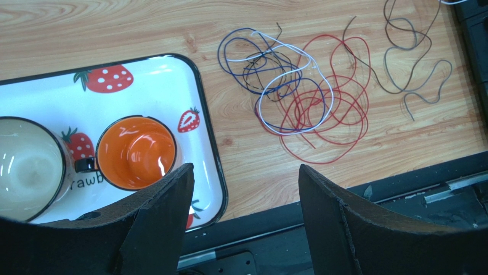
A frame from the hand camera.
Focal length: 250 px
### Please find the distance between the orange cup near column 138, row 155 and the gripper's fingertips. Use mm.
256 mm in a straight line.

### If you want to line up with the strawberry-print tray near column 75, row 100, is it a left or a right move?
Left, no doubt.

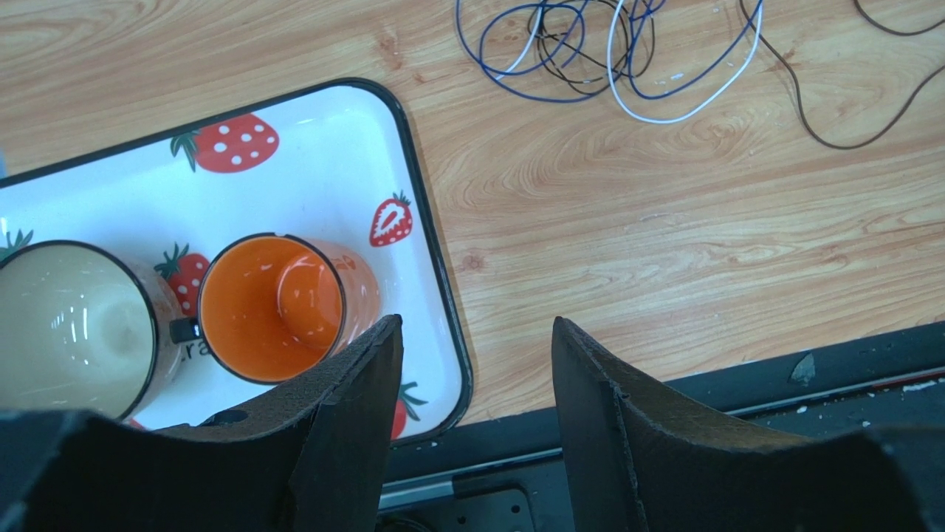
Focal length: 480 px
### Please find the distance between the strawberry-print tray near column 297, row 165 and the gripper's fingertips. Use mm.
267 mm in a straight line.

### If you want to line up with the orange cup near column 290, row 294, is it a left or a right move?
Left, no doubt.

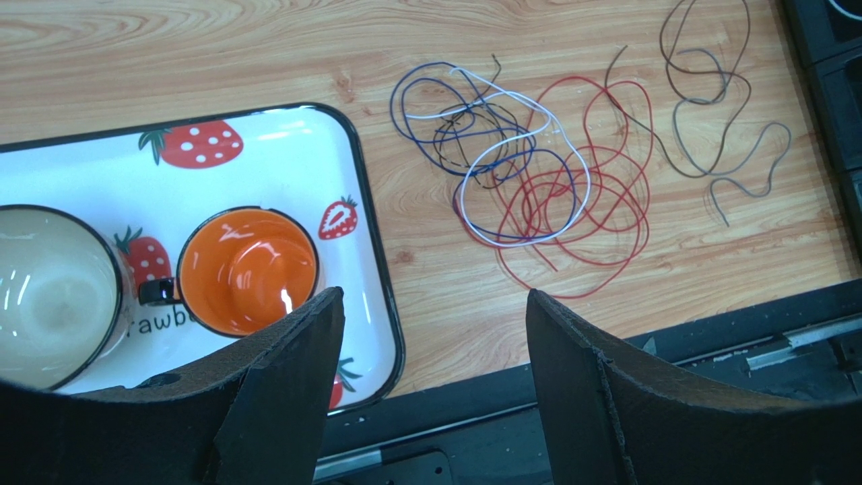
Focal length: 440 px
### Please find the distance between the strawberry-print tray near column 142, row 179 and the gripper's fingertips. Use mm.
337 mm in a straight line.

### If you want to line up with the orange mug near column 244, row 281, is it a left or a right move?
Left, no doubt.

